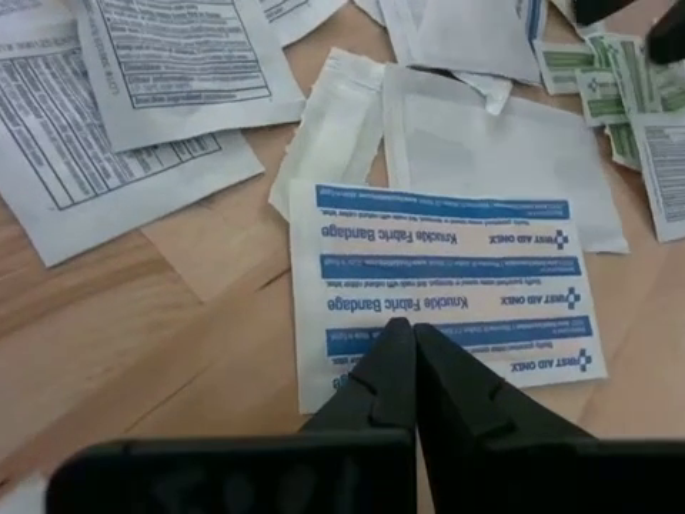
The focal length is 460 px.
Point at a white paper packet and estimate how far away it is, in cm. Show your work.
Position in the image: (191, 77)
Opposite edges: (89, 77), (278, 44)
Size in the image = √((278 − 89)² + (77 − 44)²) = 192 px
True size ≈ 4.6 cm
Depth = focal length × true size / size in the image = 460 × 4.6 / 192 = 11.0 cm
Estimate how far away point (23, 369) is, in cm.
8.1
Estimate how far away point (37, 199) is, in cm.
9.0
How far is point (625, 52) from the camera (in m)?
0.191
